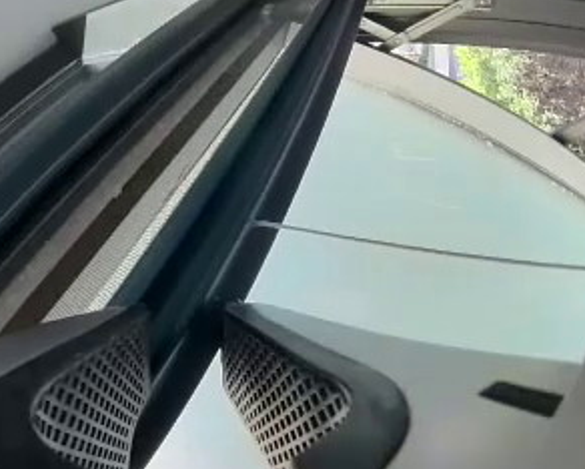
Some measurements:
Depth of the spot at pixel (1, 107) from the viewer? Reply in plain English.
About 54 cm.
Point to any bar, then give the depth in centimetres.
(245, 149), 14 cm
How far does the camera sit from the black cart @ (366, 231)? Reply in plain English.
I can't find the black cart in this picture.
